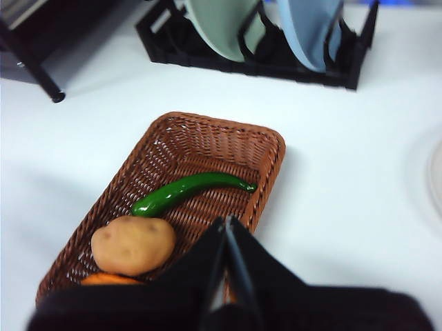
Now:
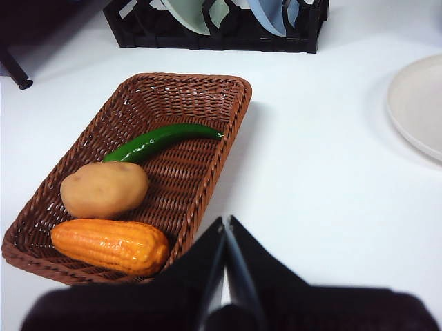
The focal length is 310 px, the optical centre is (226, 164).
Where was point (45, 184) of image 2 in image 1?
[77, 234]
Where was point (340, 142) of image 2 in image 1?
[374, 206]
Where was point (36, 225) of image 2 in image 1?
[68, 275]
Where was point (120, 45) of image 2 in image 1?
[151, 60]
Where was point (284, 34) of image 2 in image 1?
[323, 70]
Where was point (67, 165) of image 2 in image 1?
[98, 214]
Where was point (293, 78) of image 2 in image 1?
[329, 120]
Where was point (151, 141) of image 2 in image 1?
[180, 190]
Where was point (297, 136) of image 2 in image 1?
[328, 193]
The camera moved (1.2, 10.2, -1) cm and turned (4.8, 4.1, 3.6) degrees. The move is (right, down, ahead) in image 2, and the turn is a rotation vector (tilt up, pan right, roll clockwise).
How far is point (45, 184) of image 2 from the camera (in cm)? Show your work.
Same point in image 1: (77, 234)
Lens distortion: small
Corrected for the turn = (77, 234) rotated by (-4.8, -4.1, -3.6) degrees = (50, 276)
Shift in y = 276 - 184 = 92 px
Pixels from centre = 276 - 164 = 112 px
Depth = (focal length * move down - pixels from centre * move ahead) / shift = (310 * 10.2 - 112 * (-1)) / 92 = (3162 - (-112)) / 92 = 3274 / 92 = 35.6 cm
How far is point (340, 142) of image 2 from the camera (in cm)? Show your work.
Same point in image 1: (374, 206)
Lens distortion: small
Corrected for the turn = (374, 206) rotated by (-4.8, -4.1, -3.6) degrees = (352, 222)
Shift in y = 222 - 142 = 80 px
Pixels from centre = 222 - 164 = 58 px
Depth = (focal length * move down - pixels from centre * move ahead) / shift = (310 * 10.2 - 58 * (-1)) / 80 = (3162 - (-58)) / 80 = 3220 / 80 = 40.2 cm
